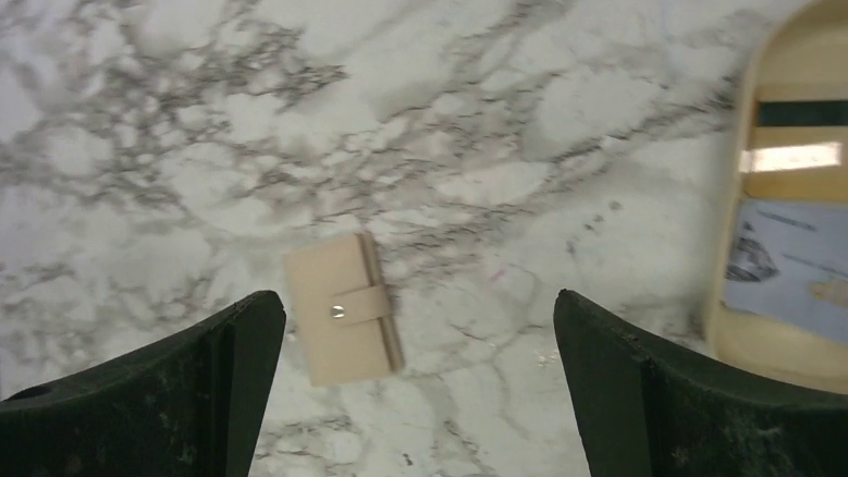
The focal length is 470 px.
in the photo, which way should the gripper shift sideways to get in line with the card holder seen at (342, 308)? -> Left
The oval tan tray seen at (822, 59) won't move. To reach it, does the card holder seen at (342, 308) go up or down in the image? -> Up
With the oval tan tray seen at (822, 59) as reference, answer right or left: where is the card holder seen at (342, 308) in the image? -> Left
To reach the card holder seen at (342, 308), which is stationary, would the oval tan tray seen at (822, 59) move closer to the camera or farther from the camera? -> Farther
